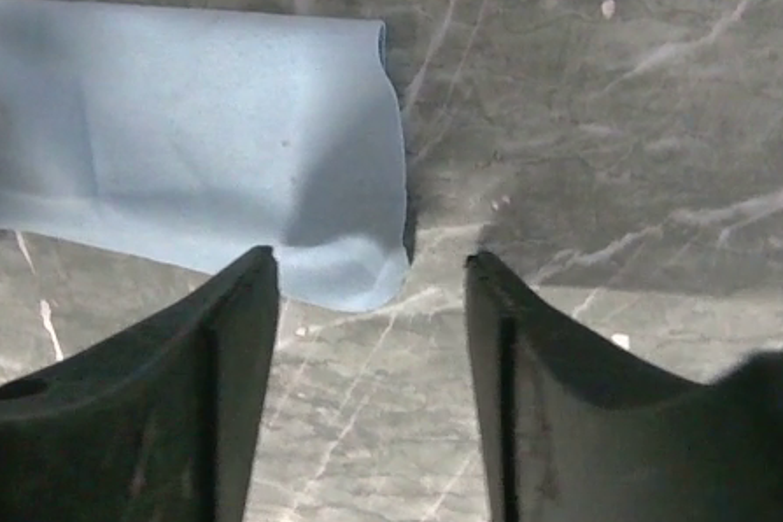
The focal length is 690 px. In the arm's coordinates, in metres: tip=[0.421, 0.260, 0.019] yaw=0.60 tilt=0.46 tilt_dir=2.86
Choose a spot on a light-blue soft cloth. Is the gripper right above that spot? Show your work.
Light-blue soft cloth: at (184, 139)
Where the gripper would land: (389, 246)
Gap right in the image ≈ -0.048 m
Gap up in the image ≈ 0.021 m
Image right, in the arm's axes = (cos(yaw), sin(yaw)) = (cos(0.60), sin(0.60)) = (0.825, 0.565)
Image up, in the arm's axes = (-sin(yaw), cos(yaw)) = (-0.565, 0.825)
Move = gap right * image right + gap up * image up = -0.048 * (0.825, 0.565) + 0.021 * (-0.565, 0.825) = (-0.051, -0.010) m
New position = tip + move = (0.421, 0.260) + (-0.051, -0.010) = (0.370, 0.250) m
Distance to move = sqrt((-0.051)^2 + (-0.010)^2) = 0.052 m
Lined up (within 0.02 m)? 0.052 >= 0.02, so no
